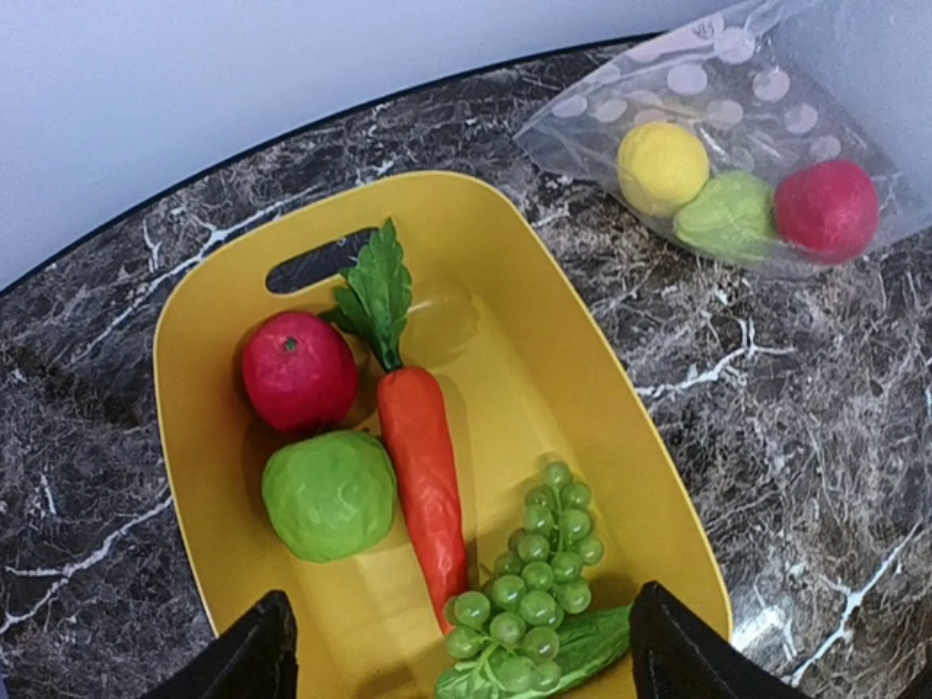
If the image is revealed gradually from the bottom up, which of the yellow lemon or the carrot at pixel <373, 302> appears last?
Answer:
The yellow lemon
If I draw an arrow from the carrot to the gripper, does it point right or left?
Answer:
Right
Cutting the photo along a vertical line between the yellow lemon and the green fruit at pixel <328, 484>, which half, left or right, would the yellow lemon end up in?
Answer:
Right
Starting at the carrot and applying the offset to the yellow lemon twice, on which side of the yellow lemon do you land, left or right?
Answer:
Right
